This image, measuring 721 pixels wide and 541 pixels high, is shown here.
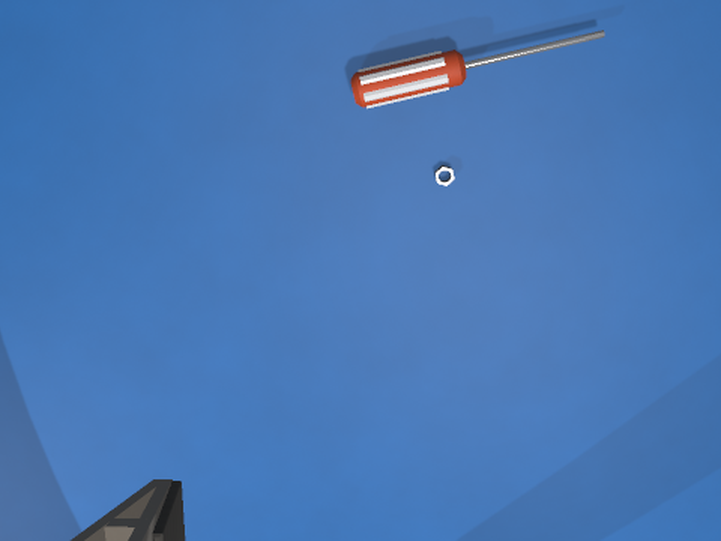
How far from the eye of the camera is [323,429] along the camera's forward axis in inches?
19.03

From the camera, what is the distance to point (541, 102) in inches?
16.46

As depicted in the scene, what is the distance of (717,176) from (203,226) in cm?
28.7

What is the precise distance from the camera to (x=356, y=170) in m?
0.430

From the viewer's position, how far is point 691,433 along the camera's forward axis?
487 millimetres

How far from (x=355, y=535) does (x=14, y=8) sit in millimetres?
365

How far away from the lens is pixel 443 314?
459 mm

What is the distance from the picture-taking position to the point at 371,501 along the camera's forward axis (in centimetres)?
50.1

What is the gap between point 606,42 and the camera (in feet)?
1.338

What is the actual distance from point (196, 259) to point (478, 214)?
161mm

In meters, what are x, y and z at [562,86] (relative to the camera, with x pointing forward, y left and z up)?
(0.415, -0.108, 0.098)

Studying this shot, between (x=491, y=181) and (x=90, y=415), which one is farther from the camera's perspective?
(x=90, y=415)

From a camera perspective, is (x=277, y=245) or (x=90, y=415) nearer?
(x=277, y=245)

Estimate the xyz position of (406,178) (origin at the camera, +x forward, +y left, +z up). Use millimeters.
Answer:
(431, -25, 51)

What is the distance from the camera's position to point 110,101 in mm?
417

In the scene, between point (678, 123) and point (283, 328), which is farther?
point (283, 328)

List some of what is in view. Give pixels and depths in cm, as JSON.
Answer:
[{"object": "nut", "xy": [437, 173], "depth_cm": 42.5}, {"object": "screwdriver", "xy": [433, 72], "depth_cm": 39.4}]

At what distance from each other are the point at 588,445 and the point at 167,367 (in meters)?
0.263
